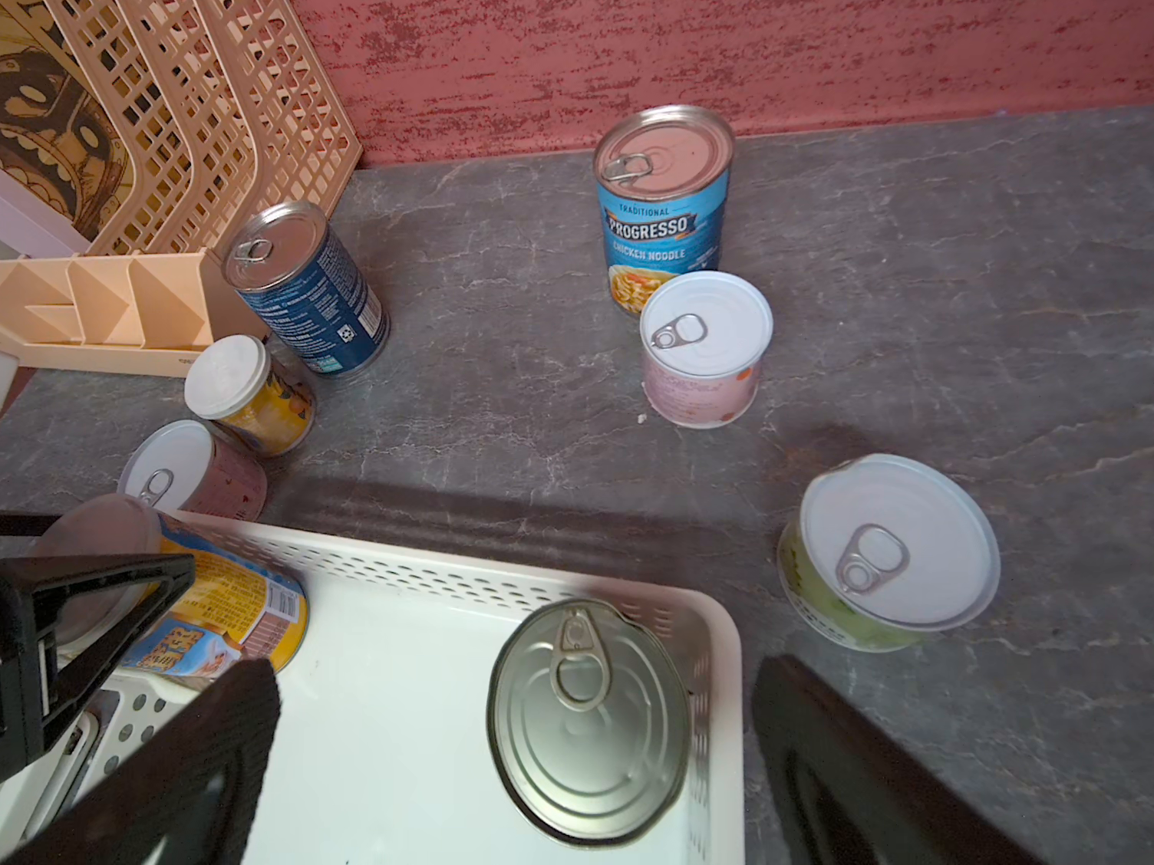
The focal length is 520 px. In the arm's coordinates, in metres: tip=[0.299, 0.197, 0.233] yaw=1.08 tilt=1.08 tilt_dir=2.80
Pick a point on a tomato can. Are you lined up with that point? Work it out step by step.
Tomato can: at (588, 742)
Going straight down, the gripper lands at: (595, 732)
Gap right in the image ~ -0.003 m
Gap up in the image ~ -0.003 m
Image right, in the arm's axes = (cos(yaw), sin(yaw)) = (cos(1.08), sin(1.08)) = (0.471, 0.882)
Image up, in the arm's axes = (-sin(yaw), cos(yaw)) = (-0.882, 0.471)
Move = gap right * image right + gap up * image up = -0.003 * (0.471, 0.882) + (-0.003) * (-0.882, 0.471) = (0.001, -0.004) m
Target = tip + move = (0.299, 0.197) + (0.001, -0.004) = (0.300, 0.193) m
Distance to move = sqrt(0.001**2 + (-0.004)**2) = 0.004 m
Lined up (within 0.02 m)? 0.004 < 0.02, so yes
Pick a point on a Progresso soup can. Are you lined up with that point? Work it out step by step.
Progresso soup can: at (664, 208)
Going straight down, the gripper lands at: (595, 732)
Gap right in the image ~ 0.064 m
Gap up in the image ~ 0.252 m
Image right, in the arm's axes = (cos(yaw), sin(yaw)) = (cos(1.08), sin(1.08)) = (0.471, 0.882)
Image up, in the arm's axes = (-sin(yaw), cos(yaw)) = (-0.882, 0.471)
Move = gap right * image right + gap up * image up = 0.064 * (0.471, 0.882) + 0.252 * (-0.882, 0.471) = (-0.192, 0.175) m
Target = tip + move = (0.299, 0.197) + (-0.192, 0.175) = (0.107, 0.372) m
Distance to move = sqrt((-0.192)**2 + 0.175**2) = 0.260 m
Lined up (within 0.02 m)? 0.260 >= 0.02, so no
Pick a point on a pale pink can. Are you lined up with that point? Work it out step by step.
Pale pink can: at (705, 350)
Going straight down, the gripper lands at: (595, 732)
Gap right in the image ~ 0.075 m
Gap up in the image ~ 0.183 m
Image right, in the arm's axes = (cos(yaw), sin(yaw)) = (cos(1.08), sin(1.08)) = (0.471, 0.882)
Image up, in the arm's axes = (-sin(yaw), cos(yaw)) = (-0.882, 0.471)
Move = gap right * image right + gap up * image up = 0.075 * (0.471, 0.882) + 0.183 * (-0.882, 0.471) = (-0.126, 0.152) m
Target = tip + move = (0.299, 0.197) + (-0.126, 0.152) = (0.173, 0.349) m
Distance to move = sqrt((-0.126)**2 + 0.152**2) = 0.197 m
Lined up (within 0.02 m)? 0.197 >= 0.02, so no
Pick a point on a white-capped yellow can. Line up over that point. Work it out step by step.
White-capped yellow can: at (241, 387)
Going straight down, the gripper lands at: (595, 732)
Gap right in the image ~ -0.239 m
Gap up in the image ~ 0.201 m
Image right, in the arm's axes = (cos(yaw), sin(yaw)) = (cos(1.08), sin(1.08)) = (0.471, 0.882)
Image up, in the arm's axes = (-sin(yaw), cos(yaw)) = (-0.882, 0.471)
Move = gap right * image right + gap up * image up = -0.239 * (0.471, 0.882) + 0.201 * (-0.882, 0.471) = (-0.290, -0.116) m
Target = tip + move = (0.299, 0.197) + (-0.290, -0.116) = (0.009, 0.081) m
Distance to move = sqrt((-0.290)**2 + (-0.116)**2) = 0.312 m
Lined up to begin with (within 0.02 m)? 0.312 >= 0.02, so no
